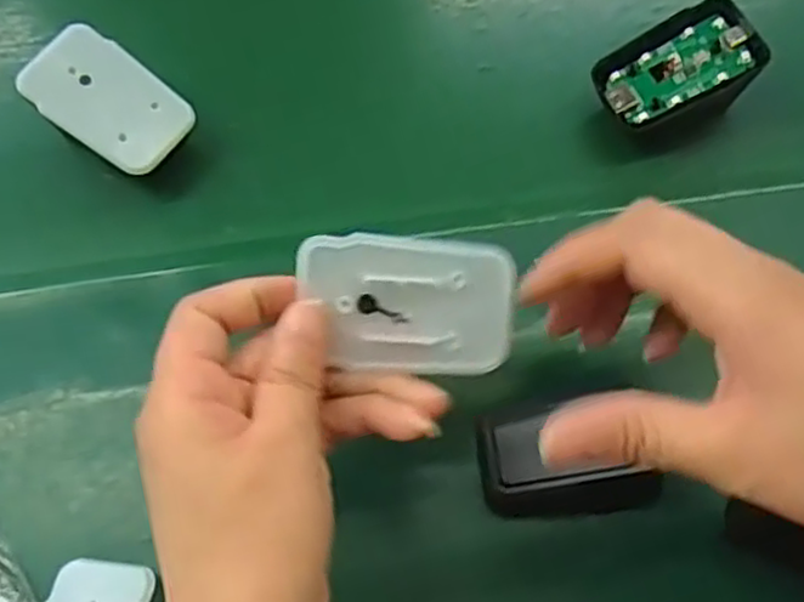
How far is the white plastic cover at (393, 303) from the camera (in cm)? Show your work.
Endpoints: (299, 295), (514, 309)
True span ~ 7.0 cm
Span in pixels = sqrt((514 - 299)**2 + (309 - 295)**2) = 215 px
Focal length ~ 820 px
Depth = focal length * true span / span in pixels = 820 * 7.0 / 215 = 26.7 cm
